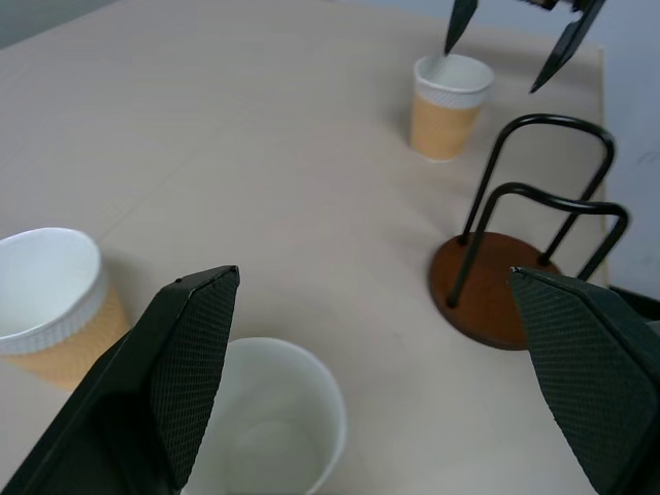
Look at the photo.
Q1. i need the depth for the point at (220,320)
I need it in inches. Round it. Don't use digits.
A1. four inches

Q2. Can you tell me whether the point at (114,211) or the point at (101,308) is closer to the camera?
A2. the point at (101,308)

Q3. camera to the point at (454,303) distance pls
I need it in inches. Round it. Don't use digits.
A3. eleven inches

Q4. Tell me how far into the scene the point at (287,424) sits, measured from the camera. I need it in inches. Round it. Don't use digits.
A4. nine inches

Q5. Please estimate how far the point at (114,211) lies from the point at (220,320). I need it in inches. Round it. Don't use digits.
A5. thirteen inches

